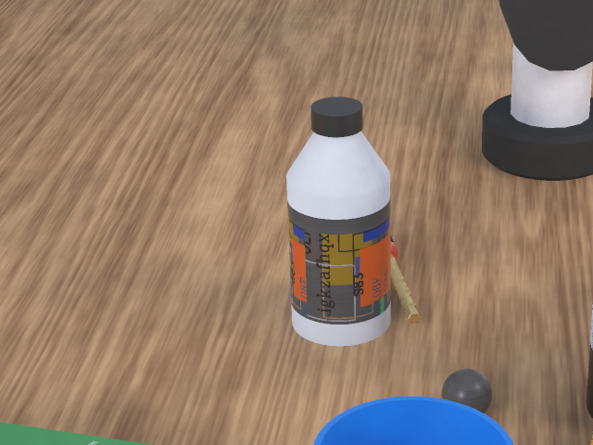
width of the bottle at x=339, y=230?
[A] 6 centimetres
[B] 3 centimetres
[A] 6 centimetres
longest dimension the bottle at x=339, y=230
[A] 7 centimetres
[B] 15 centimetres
[B] 15 centimetres
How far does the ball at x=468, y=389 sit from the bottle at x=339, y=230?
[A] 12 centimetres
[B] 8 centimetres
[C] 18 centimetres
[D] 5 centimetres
[A] 12 centimetres
